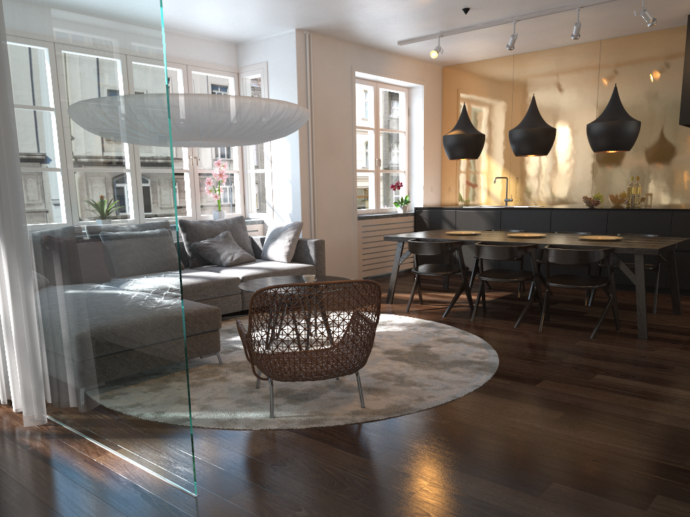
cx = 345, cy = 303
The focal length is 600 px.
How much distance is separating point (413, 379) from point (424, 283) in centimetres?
373

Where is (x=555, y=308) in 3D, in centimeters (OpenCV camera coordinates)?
(199, 5, 562)

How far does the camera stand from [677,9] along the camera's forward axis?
18.8 feet

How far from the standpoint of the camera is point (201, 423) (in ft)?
9.74

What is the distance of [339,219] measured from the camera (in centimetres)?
700

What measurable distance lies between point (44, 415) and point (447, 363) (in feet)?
7.76

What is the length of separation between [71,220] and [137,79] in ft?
2.62

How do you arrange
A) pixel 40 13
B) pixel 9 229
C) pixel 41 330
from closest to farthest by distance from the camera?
pixel 40 13 → pixel 9 229 → pixel 41 330

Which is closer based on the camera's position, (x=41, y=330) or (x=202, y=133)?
(x=41, y=330)

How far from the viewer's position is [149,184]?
2.16 meters

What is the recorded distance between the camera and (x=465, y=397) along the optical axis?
330 cm

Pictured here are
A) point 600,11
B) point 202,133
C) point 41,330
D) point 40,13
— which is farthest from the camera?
point 600,11

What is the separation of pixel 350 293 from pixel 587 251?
7.71 feet

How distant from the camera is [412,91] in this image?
811cm

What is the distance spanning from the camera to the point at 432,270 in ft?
18.1

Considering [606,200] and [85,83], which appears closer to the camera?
[85,83]

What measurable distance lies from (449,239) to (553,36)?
304 cm

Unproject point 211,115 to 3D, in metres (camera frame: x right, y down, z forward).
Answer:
(-0.71, -1.01, 3.19)

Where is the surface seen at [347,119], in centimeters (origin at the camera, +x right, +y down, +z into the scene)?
(3, -214, 692)

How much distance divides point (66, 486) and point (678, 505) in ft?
7.64

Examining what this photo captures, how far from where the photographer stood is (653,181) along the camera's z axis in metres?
6.77

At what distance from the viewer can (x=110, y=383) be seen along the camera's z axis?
2.60 meters

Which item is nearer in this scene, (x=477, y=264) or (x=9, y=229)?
(x=9, y=229)
